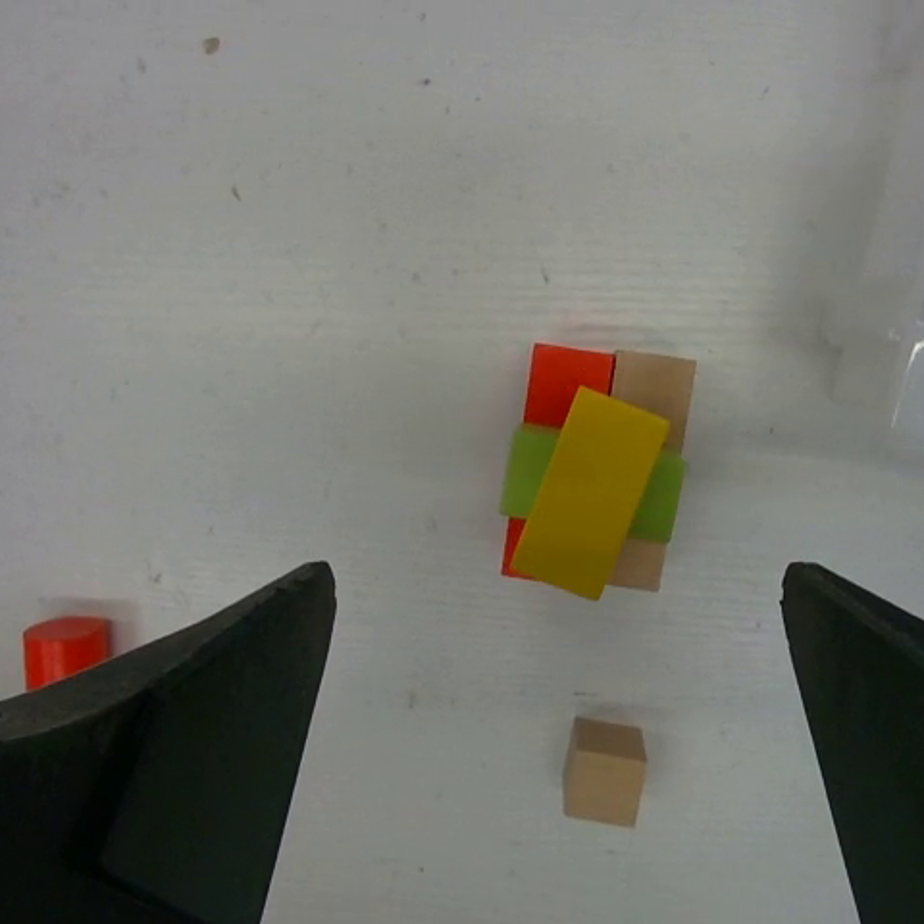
Exceeds 1.1 centimeters in width: the brown block at pixel (603, 770)? Write 1 for yes and 0 for no.
1

Estimate the distance that separates the green block at pixel (536, 441) and the yellow bar at pixel (603, 461). Use cm. Just the number.
2.8

Depth estimate for the brown block at pixel (603, 770), please. Use cm. Just the number.
25.3

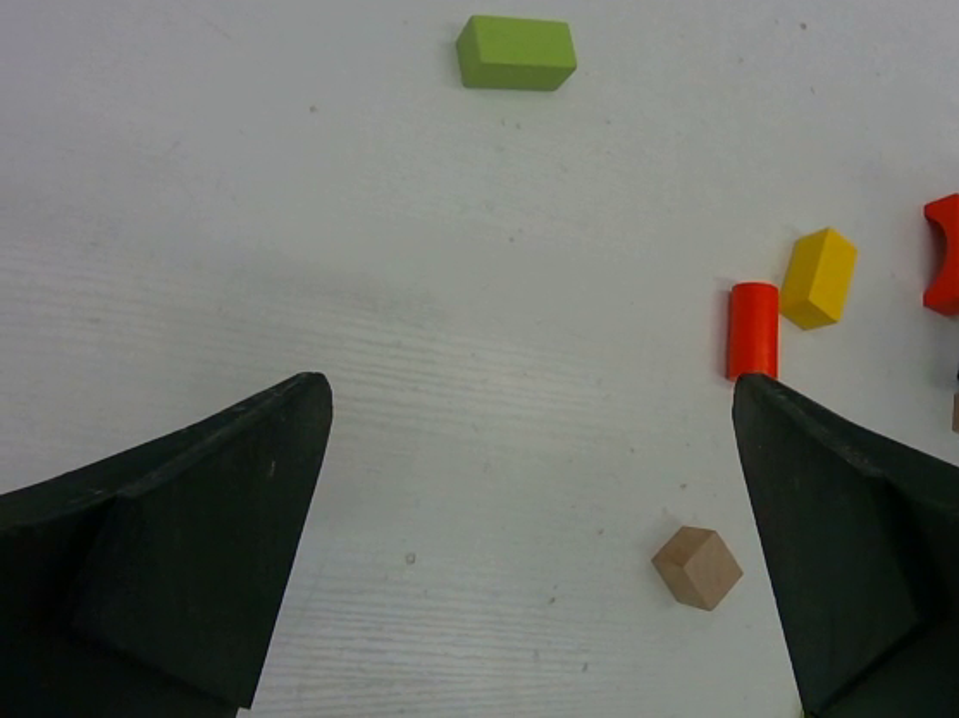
Exceeds 2 centimeters in width: the brown cube at pixel (698, 567)? Write 1 for yes and 0 for no.
1

Estimate the distance that separates the brown cube at pixel (698, 567) and the yellow block at pixel (820, 266). Use cm. Just the number.
17.0

Depth estimate for the yellow block at pixel (820, 266), please. Use cm. Just the number.
35.5

